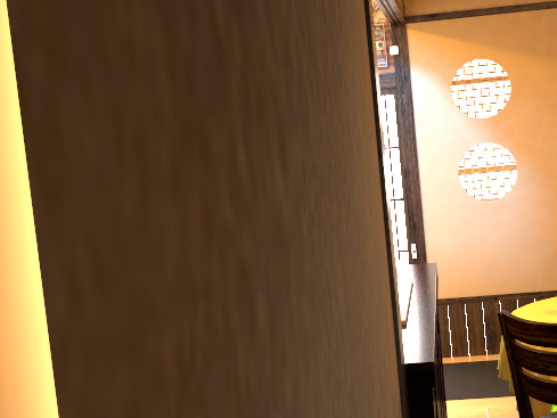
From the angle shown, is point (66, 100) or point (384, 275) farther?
point (384, 275)

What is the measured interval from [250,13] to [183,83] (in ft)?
1.22

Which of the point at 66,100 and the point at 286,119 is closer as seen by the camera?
the point at 66,100

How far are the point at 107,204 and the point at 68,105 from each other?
0.08m

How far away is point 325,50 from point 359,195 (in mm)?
572

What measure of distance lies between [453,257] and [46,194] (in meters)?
6.85

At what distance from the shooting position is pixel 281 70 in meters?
1.45

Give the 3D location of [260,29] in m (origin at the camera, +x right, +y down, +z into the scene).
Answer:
(-0.02, -0.23, 1.30)

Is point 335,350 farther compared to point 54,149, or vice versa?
point 335,350

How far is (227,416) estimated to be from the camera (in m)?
0.95

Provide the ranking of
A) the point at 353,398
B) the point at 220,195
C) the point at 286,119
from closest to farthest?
the point at 220,195 < the point at 286,119 < the point at 353,398

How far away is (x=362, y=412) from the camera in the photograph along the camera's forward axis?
215 cm

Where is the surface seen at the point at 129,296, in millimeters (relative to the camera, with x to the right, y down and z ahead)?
(-102, 60, 698)

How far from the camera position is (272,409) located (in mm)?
1166

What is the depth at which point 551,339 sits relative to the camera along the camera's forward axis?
13.1ft

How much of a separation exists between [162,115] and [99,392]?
27cm

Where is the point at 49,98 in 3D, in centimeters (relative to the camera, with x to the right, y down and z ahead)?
(-13, -6, 59)

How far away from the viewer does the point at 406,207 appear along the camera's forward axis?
7.30 meters

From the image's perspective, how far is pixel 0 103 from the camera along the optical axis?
2.23 ft

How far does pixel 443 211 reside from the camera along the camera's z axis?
7242 millimetres

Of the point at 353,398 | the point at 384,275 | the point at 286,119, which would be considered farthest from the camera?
the point at 384,275

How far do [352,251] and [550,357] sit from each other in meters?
2.11

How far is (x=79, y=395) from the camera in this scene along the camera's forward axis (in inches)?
23.4
